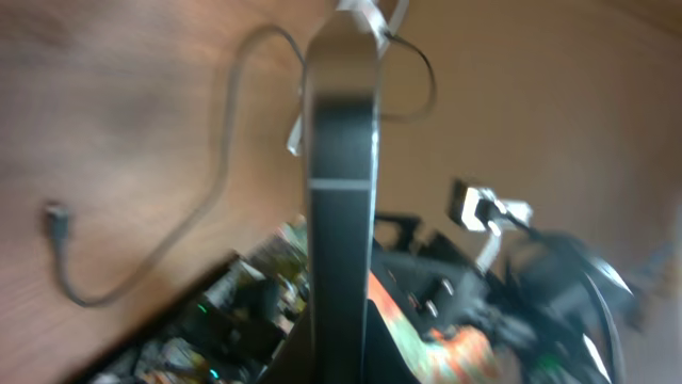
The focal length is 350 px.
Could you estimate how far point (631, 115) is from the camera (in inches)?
29.25

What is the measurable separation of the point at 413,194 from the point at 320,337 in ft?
2.901

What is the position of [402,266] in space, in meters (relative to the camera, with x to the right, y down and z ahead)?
(0.047, 0.056, 0.266)

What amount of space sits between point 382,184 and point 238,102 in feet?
2.051

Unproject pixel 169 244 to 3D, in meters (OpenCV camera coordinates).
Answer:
(-0.196, 0.059, 0.393)

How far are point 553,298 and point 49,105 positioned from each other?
39.3 cm

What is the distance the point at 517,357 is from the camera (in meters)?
0.347

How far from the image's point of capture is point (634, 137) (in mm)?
750

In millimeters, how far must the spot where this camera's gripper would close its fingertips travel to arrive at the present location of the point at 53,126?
199

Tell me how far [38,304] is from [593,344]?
0.465m

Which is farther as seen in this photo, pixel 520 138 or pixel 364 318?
pixel 520 138

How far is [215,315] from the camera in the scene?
1.672 ft

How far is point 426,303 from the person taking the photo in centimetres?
26.8

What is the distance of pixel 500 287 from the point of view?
33.1 cm

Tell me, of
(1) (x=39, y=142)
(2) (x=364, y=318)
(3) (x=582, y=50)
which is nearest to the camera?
(2) (x=364, y=318)

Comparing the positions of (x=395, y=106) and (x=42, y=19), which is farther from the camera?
(x=395, y=106)

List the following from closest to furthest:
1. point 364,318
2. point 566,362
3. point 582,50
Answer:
point 364,318 < point 566,362 < point 582,50

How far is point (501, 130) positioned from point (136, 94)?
0.795 metres

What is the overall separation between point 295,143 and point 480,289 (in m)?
0.387

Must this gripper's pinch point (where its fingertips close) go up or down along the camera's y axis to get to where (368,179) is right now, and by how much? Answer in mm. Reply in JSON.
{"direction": "up", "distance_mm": 36}

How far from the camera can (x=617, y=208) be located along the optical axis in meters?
0.792

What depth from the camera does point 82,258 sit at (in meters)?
0.272

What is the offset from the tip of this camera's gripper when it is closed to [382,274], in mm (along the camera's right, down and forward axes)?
(32, 29, 171)

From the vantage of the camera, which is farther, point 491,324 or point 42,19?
point 491,324

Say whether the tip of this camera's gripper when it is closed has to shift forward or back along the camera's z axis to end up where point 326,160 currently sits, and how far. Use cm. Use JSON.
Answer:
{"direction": "back", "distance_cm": 4.9}

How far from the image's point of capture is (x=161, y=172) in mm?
305

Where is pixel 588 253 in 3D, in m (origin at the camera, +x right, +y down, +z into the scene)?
(0.224, 0.055, 0.310)
